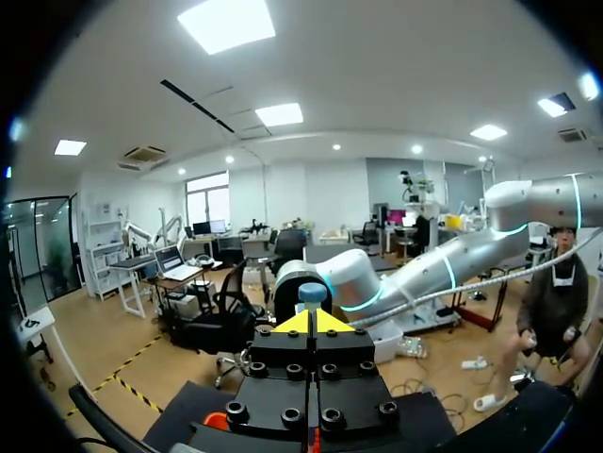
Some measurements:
<question>Let me know how far beyond the spot at pixel (351, 104) the spot at pixel (366, 178) sits along the viewing direction.</question>
<answer>8.4 feet.</answer>
<question>is the spot at pixel (248, 108) more distant from the lens than the spot at pixel (403, 307)
(yes/no)</question>
<answer>Yes.</answer>
<question>Work out how far the spot at pixel (148, 242) is from the camera's viewpoint.</question>
<answer>6.0 feet.</answer>
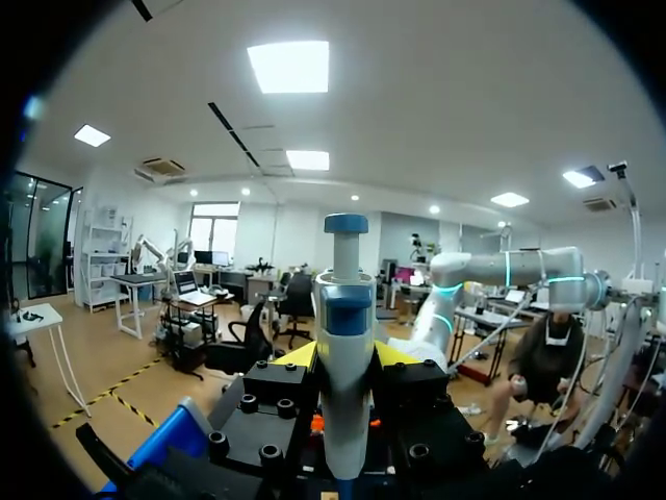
<question>Let me know how far beyond the spot at pixel (281, 334) the spot at pixel (199, 249) sits along the viewing direction.</question>
<answer>7.3 feet.</answer>
<question>is the spot at pixel (246, 339) more distant from the lens than the spot at pixel (446, 200)
(yes/no)</question>
<answer>No.</answer>
<question>Work out how far the spot at pixel (447, 166) is from the camera's viewpoint.</question>
<answer>8.8 feet.</answer>
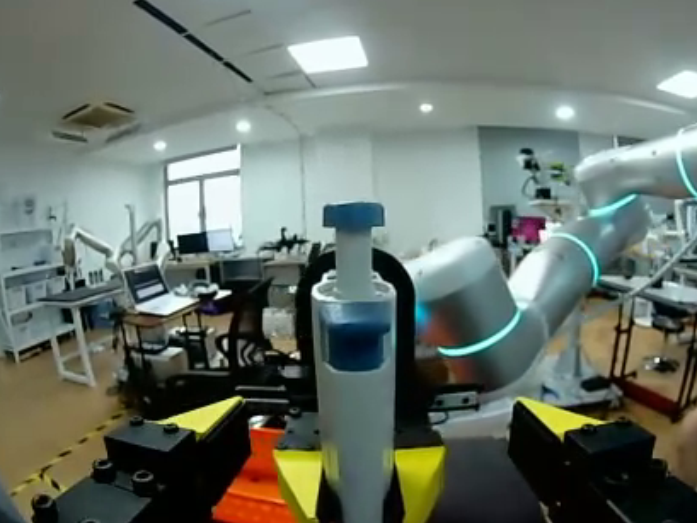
<question>Let me know how far beyond the spot at pixel (188, 373) the spot at pixel (513, 147) sits along the viewing direction.</question>
<answer>11.6 feet.</answer>
<question>is the spot at pixel (263, 484) more distant from the lens than the spot at pixel (276, 212)
(yes/no)</question>
<answer>No.</answer>
<question>Work out how far the spot at pixel (539, 178) is from the camera's viewpoint.</question>
<answer>6.5 feet.</answer>
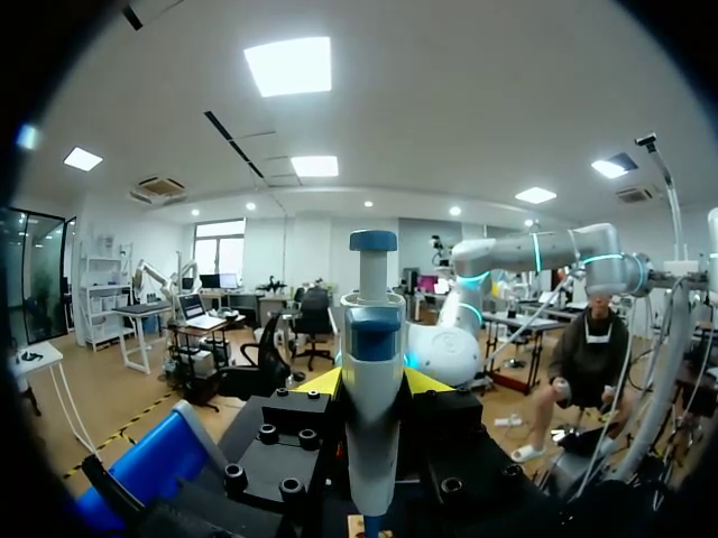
<question>is the spot at pixel (470, 112) more distant from the lens than the spot at pixel (223, 103)
(yes/no)</question>
<answer>Yes.</answer>
<question>Work out how far the spot at pixel (260, 123) is from the camera's viewpoint.</question>
<answer>5.8 feet.</answer>
